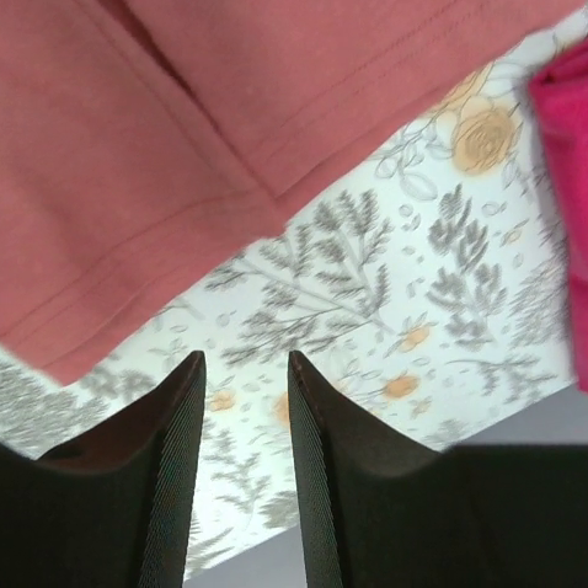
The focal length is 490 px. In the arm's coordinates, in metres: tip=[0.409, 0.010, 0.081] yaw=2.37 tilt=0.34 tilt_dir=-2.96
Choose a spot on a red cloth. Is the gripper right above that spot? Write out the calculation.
Red cloth: at (587, 96)
Where the gripper would land: (217, 259)
Offset right in the picture ≈ 0.132 m
Offset up in the picture ≈ 0.063 m
Picture right, in the arm's axes = (cos(yaw), sin(yaw)) = (cos(2.37), sin(2.37)) = (-0.717, 0.697)
Picture up, in the arm's axes = (-sin(yaw), cos(yaw)) = (-0.697, -0.717)
Move = offset right * picture right + offset up * picture up = 0.132 * (-0.717, 0.697) + 0.063 * (-0.697, -0.717) = (-0.139, 0.047) m
Goal = tip + move = (0.409, 0.010) + (-0.139, 0.047) = (0.270, 0.057) m
Length of the move = sqrt((-0.139)^2 + 0.047^2) = 0.147 m
Lined up (within 0.02 m)? 0.147 >= 0.02, so no
